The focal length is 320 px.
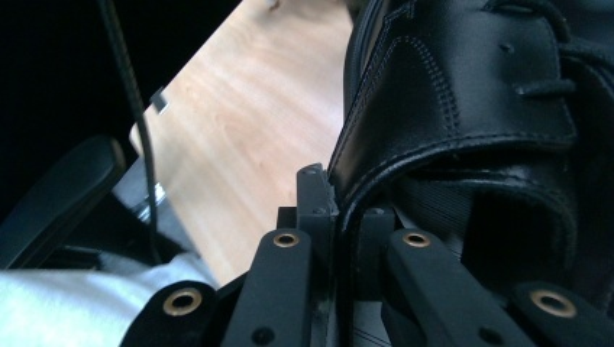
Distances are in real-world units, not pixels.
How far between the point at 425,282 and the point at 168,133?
1.575 ft

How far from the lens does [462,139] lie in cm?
7.6

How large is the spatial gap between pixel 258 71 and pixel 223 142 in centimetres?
11.1

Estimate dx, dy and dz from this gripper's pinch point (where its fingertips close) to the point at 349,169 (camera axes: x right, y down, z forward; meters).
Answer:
(0.004, -0.007, -0.022)

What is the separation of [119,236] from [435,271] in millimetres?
492

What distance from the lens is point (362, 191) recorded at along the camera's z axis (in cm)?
8.2

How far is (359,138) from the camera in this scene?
94mm

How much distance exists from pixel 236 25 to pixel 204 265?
1.198 feet

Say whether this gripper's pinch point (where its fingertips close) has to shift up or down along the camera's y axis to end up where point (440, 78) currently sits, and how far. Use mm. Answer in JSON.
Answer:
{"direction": "up", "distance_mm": 33}

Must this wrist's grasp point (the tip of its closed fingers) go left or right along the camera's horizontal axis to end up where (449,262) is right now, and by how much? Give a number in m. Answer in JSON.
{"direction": "right", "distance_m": 0.020}

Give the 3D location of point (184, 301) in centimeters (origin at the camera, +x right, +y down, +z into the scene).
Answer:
(-2.3, 2.5, 6.0)

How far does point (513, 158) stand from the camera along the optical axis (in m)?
0.078

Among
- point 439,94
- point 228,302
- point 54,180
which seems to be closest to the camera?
point 228,302

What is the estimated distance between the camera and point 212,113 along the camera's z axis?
448 millimetres

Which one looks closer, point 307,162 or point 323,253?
point 323,253

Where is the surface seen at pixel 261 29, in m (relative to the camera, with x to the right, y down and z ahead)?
(-0.066, -0.213, 0.466)

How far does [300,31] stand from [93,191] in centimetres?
32.8

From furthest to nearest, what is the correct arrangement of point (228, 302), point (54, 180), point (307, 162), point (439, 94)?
point (54, 180)
point (307, 162)
point (439, 94)
point (228, 302)

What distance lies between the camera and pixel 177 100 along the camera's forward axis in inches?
19.44

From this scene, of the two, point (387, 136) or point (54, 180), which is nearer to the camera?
point (387, 136)

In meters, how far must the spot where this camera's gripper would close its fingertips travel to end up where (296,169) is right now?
0.242

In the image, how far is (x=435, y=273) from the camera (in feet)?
0.198

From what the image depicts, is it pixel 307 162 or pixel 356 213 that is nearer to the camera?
pixel 356 213

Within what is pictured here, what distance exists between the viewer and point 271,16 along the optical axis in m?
0.467

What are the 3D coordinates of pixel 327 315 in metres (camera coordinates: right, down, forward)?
(0.006, 0.037, 0.082)

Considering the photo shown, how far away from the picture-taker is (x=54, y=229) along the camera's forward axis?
36.2cm
